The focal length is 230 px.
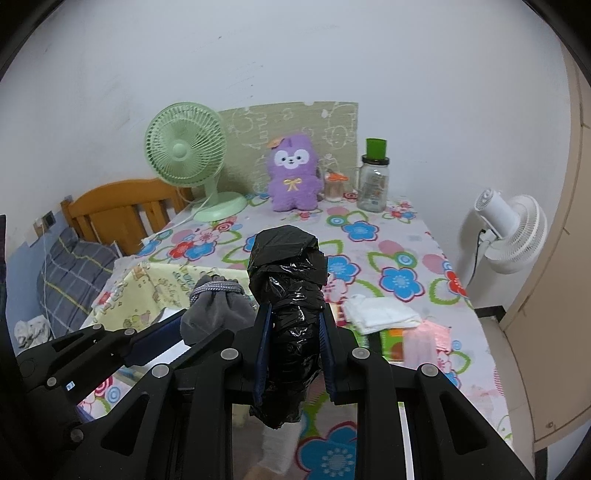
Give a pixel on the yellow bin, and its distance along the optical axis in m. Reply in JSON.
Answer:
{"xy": [155, 284], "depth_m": 0.287}

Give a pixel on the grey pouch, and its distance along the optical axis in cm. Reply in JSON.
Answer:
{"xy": [218, 310], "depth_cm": 14.0}

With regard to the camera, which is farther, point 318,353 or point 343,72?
point 343,72

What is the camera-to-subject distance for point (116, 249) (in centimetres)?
83.8

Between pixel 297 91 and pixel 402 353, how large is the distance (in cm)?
64.7

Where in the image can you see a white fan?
(513, 228)

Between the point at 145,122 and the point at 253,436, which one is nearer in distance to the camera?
the point at 253,436

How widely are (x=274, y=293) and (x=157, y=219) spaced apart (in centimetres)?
85.3

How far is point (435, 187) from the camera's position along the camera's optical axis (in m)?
0.619

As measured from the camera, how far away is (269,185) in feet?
1.902

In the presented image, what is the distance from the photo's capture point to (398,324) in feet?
0.791

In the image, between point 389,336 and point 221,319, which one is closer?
point 221,319

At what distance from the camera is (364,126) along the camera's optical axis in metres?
0.554

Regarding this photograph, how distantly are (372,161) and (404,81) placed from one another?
0.296 m

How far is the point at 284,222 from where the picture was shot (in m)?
0.537

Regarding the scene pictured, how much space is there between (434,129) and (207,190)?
696 millimetres

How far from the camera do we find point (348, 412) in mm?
195

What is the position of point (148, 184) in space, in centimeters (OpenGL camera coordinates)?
(-52.8, 25.1, -67.8)

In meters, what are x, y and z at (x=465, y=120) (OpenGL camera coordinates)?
(0.537, 0.415, -0.465)

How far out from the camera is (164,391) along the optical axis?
5.4 cm
